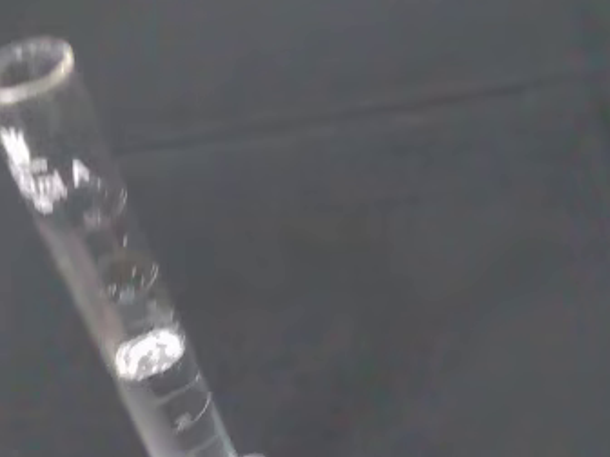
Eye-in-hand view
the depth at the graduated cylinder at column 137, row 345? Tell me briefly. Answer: The graduated cylinder at column 137, row 345 sits about 13.1 inches away.
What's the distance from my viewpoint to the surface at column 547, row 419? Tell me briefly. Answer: 16.3 inches.
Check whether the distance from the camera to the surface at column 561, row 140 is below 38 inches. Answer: yep
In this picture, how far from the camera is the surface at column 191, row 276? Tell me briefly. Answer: Depth: 20.8 inches.
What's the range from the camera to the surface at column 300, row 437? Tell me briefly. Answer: I'd estimate 17.1 inches.
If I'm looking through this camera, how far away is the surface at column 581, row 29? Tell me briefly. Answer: It's about 24.8 inches away.
